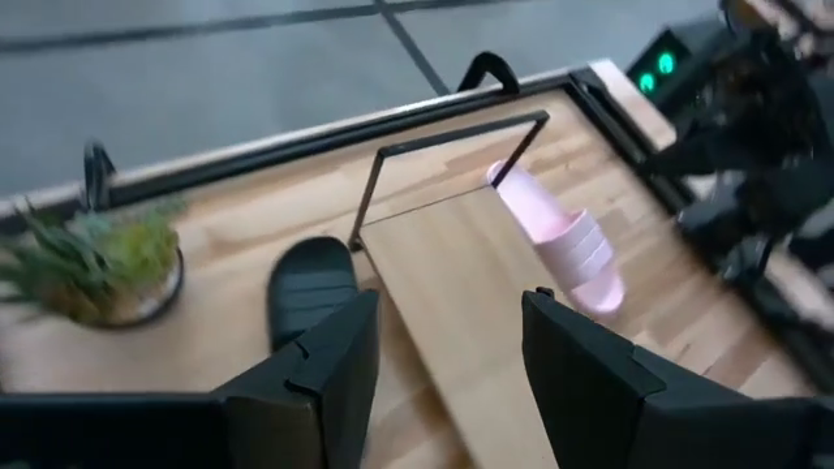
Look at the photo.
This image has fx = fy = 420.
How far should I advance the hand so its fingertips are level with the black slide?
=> Counting only the direction the gripper points, the black slide is ahead of the jaw tips by 11.2 inches.
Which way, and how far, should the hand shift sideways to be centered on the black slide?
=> In the left-right direction, the black slide is displaced from the claw by 4.7 inches left.
